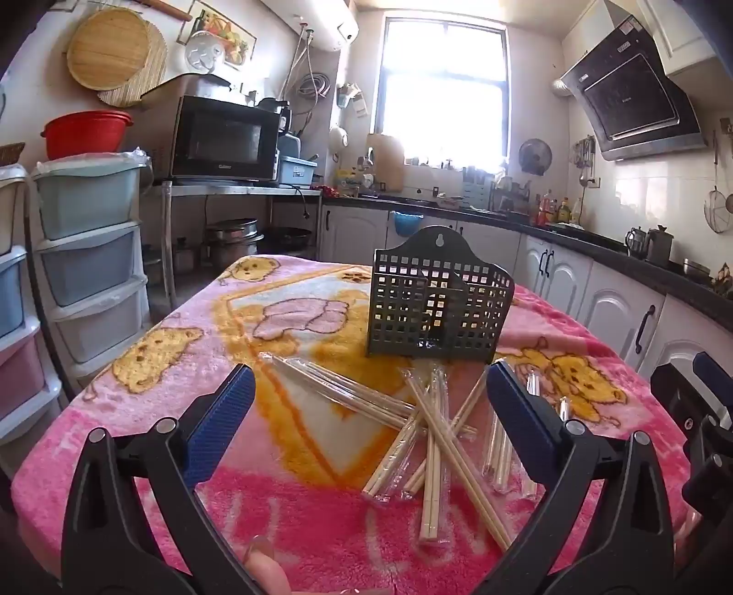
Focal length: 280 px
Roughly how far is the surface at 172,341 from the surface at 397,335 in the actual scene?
12.0 inches.
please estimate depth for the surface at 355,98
76.4 inches.
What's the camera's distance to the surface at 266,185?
45.0 inches.
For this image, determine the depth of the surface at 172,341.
12.3 inches.
